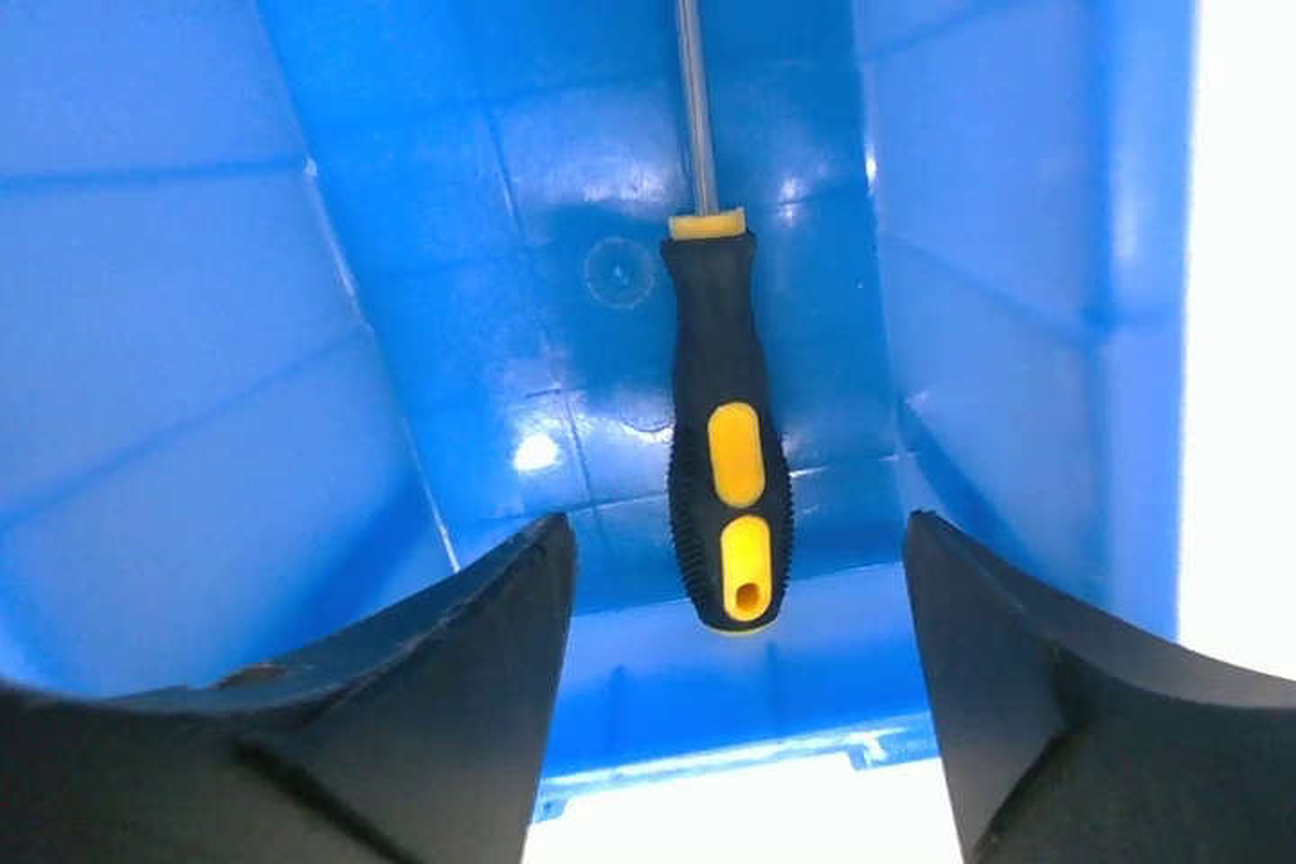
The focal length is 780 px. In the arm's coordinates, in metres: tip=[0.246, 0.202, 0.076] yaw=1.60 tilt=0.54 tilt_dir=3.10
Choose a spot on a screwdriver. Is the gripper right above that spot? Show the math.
Screwdriver: pixel (729, 481)
Spot straight below the gripper: (738, 465)
Error right in the image ≈ -0.002 m
Error up in the image ≈ -0.004 m
Image right, in the arm's axes = (cos(yaw), sin(yaw)) = (cos(1.60), sin(1.60)) = (-0.029, 1.000)
Image up, in the arm's axes = (-sin(yaw), cos(yaw)) = (-1.000, -0.029)
Move = error right × image right + error up × image up = -0.002 × (-0.029, 1.000) + (-0.004) × (-1.000, -0.029) = (0.004, -0.002) m
New position = tip + move = (0.246, 0.202) + (0.004, -0.002) = (0.250, 0.200) m
Distance to move = √(0.004² + (-0.002)²) = 0.004 m
Lined up (within 0.02 m)? 0.004 < 0.02, so yes
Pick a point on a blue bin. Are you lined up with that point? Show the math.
Blue bin: pixel (332, 197)
Spot straight below the gripper: (738, 465)
Error right in the image ≈ -0.094 m
Error up in the image ≈ 0.061 m
Image right, in the arm's axes = (cos(yaw), sin(yaw)) = (cos(1.60), sin(1.60)) = (-0.029, 1.000)
Image up, in the arm's axes = (-sin(yaw), cos(yaw)) = (-1.000, -0.029)
Move = error right × image right + error up × image up = -0.094 × (-0.029, 1.000) + 0.061 × (-1.000, -0.029) = (-0.058, -0.096) m
New position = tip + move = (0.246, 0.202) + (-0.058, -0.096) = (0.188, 0.106) m
Distance to move = √((-0.058)² + (-0.096)²) = 0.112 m
Lined up (within 0.02 m)? 0.112 ≥ 0.02, so no
